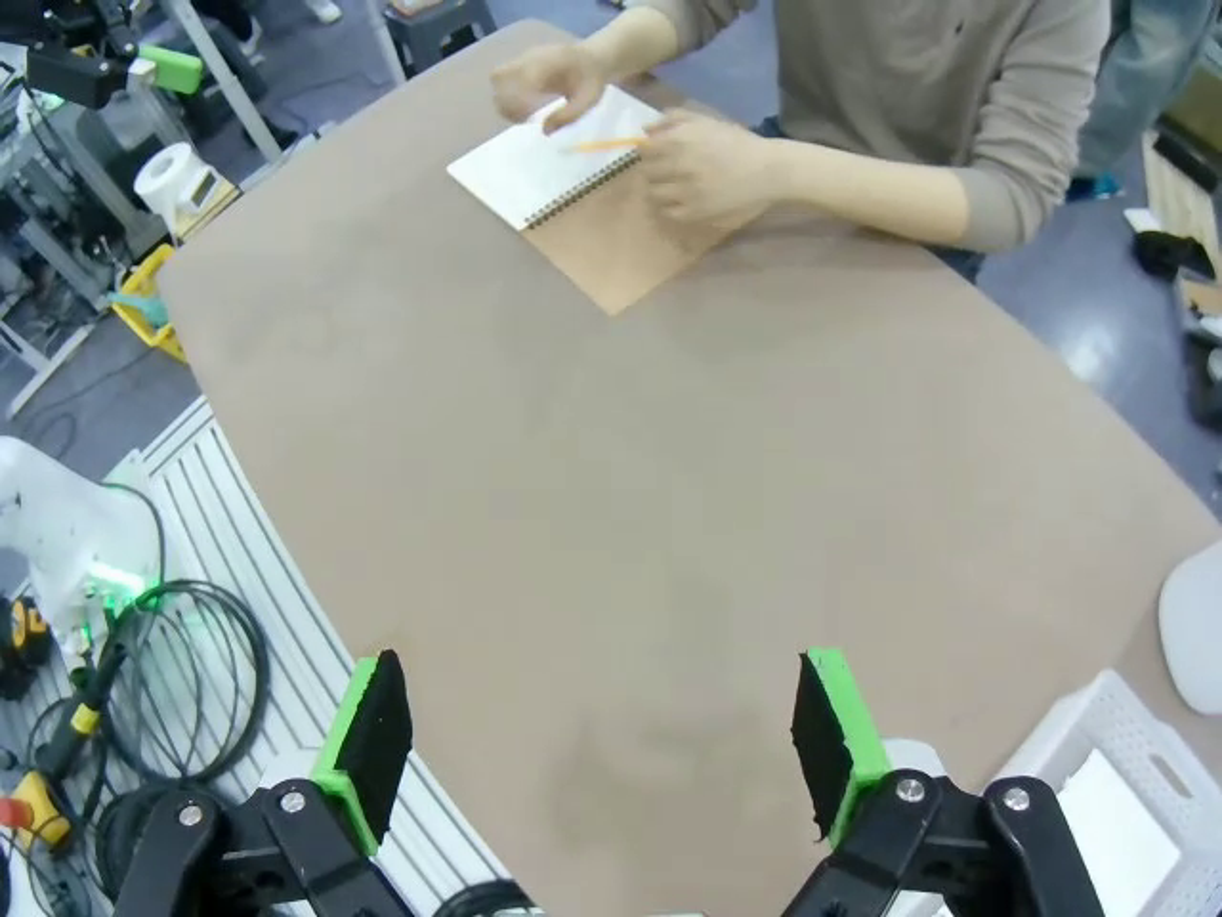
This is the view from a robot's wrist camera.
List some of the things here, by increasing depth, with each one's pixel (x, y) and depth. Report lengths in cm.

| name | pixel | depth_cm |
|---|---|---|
| white paper | [1127, 854] | 35.0 |
| white rounded object | [1190, 600] | 37.5 |
| spiral notebook | [590, 214] | 62.8 |
| white paper | [522, 170] | 65.9 |
| white tape roll | [167, 182] | 148.6 |
| white paper | [1142, 220] | 160.1 |
| yellow plastic stool | [142, 281] | 168.3 |

